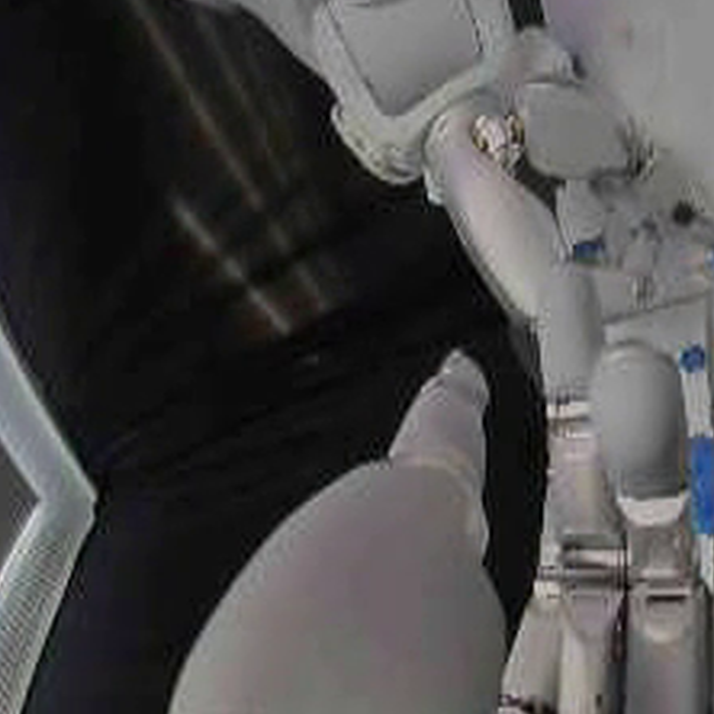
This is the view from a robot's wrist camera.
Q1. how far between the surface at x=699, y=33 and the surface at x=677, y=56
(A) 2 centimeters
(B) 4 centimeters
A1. A

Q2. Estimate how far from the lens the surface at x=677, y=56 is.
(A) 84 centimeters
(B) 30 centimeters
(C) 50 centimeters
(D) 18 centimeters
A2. D

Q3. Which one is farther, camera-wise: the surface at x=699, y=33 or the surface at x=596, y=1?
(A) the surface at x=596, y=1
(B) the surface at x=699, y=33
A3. A

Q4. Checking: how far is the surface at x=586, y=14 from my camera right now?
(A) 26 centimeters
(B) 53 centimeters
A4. A

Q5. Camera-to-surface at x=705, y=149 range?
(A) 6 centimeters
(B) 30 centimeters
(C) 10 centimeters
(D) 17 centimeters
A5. D

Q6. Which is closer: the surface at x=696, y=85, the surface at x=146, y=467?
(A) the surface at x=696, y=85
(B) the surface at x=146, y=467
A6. A

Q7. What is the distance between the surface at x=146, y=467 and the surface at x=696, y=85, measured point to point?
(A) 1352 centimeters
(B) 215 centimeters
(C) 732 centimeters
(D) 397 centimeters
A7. B

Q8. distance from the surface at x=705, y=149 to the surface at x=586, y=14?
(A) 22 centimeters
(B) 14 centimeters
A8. B

